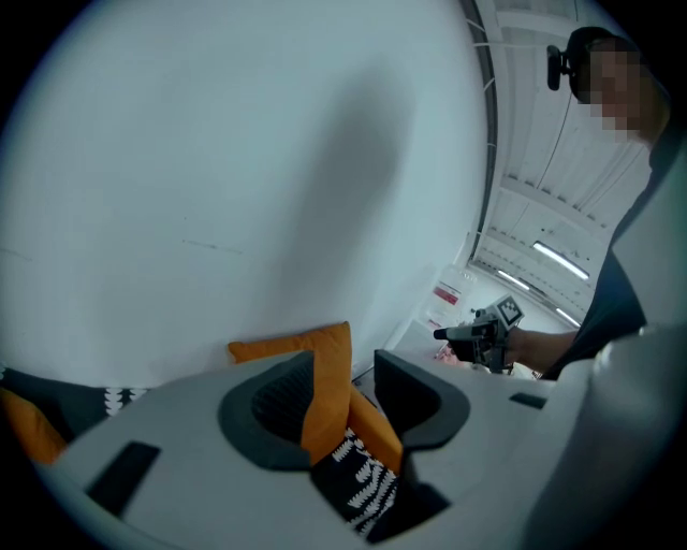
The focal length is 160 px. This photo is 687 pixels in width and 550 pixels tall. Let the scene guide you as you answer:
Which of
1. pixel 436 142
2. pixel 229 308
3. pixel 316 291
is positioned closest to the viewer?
pixel 229 308

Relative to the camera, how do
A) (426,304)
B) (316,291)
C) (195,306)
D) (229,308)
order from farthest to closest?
(426,304) → (316,291) → (229,308) → (195,306)

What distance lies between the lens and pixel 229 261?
233 millimetres

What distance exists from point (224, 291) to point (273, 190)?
0.191 meters

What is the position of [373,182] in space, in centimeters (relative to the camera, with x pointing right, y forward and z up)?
(7.3, 36.9, 23.0)

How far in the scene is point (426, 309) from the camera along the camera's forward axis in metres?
1.104

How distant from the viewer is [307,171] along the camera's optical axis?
254mm

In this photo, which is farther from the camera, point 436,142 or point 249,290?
point 436,142

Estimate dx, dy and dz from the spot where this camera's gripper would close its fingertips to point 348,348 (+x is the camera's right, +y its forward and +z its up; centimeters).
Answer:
(0.7, 39.6, -19.3)

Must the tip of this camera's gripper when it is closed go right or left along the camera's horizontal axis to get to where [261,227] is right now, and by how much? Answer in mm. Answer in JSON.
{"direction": "left", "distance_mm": 145}

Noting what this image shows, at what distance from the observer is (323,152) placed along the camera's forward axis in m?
0.253

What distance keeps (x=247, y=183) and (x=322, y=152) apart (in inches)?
5.72

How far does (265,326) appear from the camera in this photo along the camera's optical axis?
1.122 feet

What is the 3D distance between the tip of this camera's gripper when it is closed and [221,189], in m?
0.259

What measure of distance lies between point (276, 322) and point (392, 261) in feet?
1.583

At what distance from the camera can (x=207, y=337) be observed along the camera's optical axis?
0.819ft

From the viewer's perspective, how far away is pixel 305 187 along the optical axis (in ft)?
0.876

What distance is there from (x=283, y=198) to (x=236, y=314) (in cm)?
23.6

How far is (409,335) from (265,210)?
3.899ft

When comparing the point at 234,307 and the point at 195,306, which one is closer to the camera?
the point at 195,306

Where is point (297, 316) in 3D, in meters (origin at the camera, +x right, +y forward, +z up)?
(-0.119, 0.403, -0.109)

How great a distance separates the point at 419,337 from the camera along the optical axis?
41.43 inches

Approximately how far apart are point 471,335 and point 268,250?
425mm

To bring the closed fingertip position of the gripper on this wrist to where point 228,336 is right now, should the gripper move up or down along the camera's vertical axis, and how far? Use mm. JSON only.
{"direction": "down", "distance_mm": 77}

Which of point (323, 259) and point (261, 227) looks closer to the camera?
point (261, 227)

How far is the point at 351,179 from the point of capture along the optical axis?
32.5 cm

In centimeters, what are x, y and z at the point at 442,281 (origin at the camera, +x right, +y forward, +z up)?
(71.0, 105.8, -5.6)
